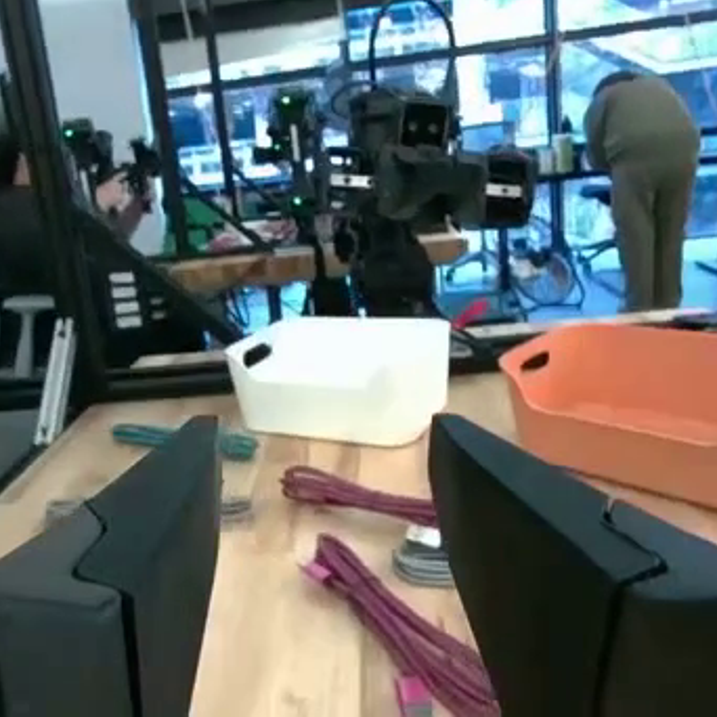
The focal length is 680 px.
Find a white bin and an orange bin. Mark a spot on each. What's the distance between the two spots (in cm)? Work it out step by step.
White bin: pixel (349, 382), depth ≈ 58.7 cm
Orange bin: pixel (674, 411), depth ≈ 56.5 cm
Gap across the image ≈ 27.0 cm
Depth gap = 58.7 - 56.5 = 2.2 cm
Total distance = √(gap across the image² + depth gap²) = √(27.0² + 2.2²) = 27.1 cm
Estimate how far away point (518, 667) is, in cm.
8.5
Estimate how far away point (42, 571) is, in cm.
6.0
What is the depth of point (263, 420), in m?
0.652
